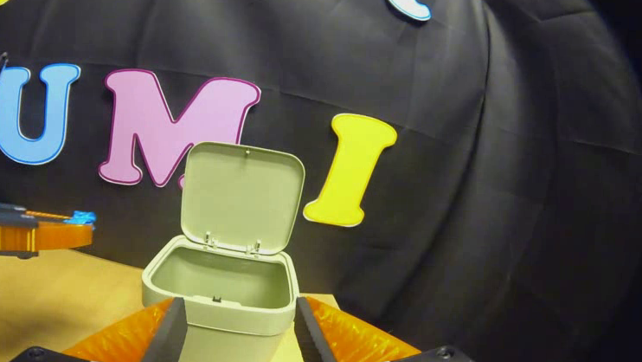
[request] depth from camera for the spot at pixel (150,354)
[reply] about 7.0 cm
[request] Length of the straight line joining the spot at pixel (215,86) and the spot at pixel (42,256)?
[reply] about 78.4 cm
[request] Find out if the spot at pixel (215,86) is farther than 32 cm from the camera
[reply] yes
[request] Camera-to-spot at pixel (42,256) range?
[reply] about 48.5 cm
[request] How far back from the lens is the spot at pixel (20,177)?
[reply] about 42.1 cm
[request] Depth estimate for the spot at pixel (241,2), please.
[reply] about 48.1 cm
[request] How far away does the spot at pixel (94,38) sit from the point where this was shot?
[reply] about 39.7 cm
